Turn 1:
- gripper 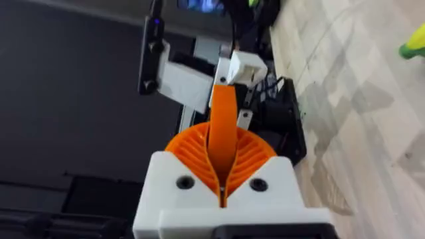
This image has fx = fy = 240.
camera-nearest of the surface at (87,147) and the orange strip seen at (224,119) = orange strip seen at (224,119)
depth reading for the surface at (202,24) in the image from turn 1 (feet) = 10.9
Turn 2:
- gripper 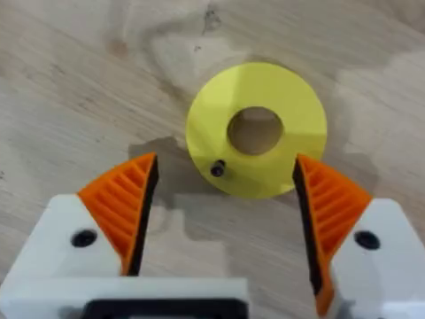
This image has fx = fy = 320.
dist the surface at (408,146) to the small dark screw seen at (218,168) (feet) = 0.4
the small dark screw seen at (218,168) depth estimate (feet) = 0.7
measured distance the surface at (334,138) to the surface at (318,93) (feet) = 0.1
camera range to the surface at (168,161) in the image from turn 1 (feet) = 0.5
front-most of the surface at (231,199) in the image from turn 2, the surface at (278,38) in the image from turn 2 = surface at (278,38) in the image from turn 2
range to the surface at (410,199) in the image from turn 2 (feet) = 0.8
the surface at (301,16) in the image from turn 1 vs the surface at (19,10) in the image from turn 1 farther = surface at (19,10) in the image from turn 1
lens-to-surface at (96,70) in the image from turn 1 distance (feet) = 8.6
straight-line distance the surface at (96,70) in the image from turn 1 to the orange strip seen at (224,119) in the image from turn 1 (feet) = 9.2
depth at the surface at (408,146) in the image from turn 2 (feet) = 0.7
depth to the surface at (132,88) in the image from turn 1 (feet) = 8.5
